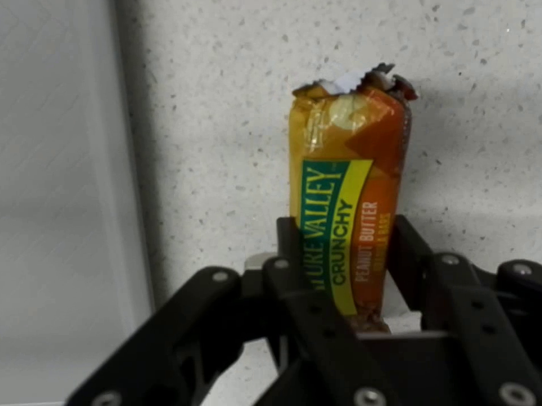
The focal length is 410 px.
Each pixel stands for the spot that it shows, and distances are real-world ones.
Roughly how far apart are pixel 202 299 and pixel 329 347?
0.039m

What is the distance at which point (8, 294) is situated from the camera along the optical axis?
0.205m

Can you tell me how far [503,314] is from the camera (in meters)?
0.093

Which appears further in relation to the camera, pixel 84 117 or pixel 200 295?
pixel 84 117

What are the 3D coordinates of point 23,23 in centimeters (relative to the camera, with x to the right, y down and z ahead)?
(-9.3, -6.7, 15.3)

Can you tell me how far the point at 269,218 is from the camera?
7.84 inches

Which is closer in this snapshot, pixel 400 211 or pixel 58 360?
pixel 400 211

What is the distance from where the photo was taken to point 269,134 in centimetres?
18.1

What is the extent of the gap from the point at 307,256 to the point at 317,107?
0.054m

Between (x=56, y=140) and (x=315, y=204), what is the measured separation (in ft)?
0.370

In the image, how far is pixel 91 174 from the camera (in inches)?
7.10

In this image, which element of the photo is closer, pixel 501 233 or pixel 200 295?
pixel 200 295

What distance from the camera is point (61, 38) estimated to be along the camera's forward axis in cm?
15.6

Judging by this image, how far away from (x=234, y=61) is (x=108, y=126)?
56 millimetres

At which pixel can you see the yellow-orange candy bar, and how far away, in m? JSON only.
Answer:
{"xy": [345, 192], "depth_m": 0.142}

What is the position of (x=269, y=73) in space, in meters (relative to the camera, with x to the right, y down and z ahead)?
(-0.001, -0.054, 0.170)

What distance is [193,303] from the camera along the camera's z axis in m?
0.107

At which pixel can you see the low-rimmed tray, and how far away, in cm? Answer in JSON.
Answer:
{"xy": [4, 203], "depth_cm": 18.4}

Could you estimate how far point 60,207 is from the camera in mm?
186
